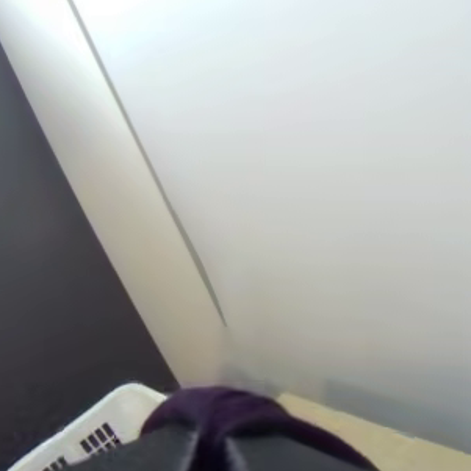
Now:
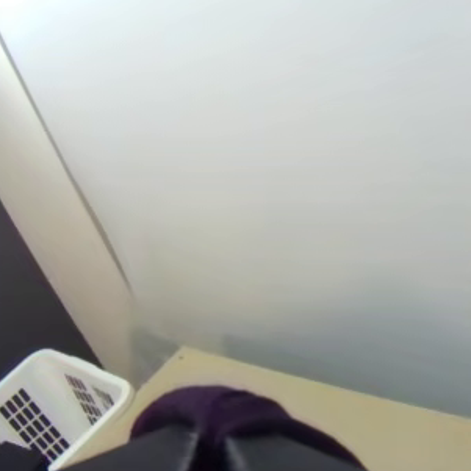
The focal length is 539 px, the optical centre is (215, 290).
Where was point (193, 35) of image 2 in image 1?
[314, 61]
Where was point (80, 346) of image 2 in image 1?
[169, 383]
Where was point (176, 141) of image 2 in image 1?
[289, 175]
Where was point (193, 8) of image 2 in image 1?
[315, 32]
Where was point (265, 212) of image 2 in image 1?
[383, 255]
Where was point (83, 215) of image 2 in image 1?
[179, 244]
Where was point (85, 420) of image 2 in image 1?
hidden
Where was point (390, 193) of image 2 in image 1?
out of view
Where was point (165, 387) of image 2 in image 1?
hidden
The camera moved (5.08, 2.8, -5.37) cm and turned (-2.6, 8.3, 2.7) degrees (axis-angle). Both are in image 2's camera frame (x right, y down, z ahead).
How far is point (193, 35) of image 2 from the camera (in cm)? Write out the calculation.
In image 1: (314, 61)
Lens distortion: too large to triangulate
Depth by eye ≈ 69.2 cm
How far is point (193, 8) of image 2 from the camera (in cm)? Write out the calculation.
In image 1: (315, 32)
Lens distortion: too large to triangulate
Depth by eye ≈ 65.8 cm
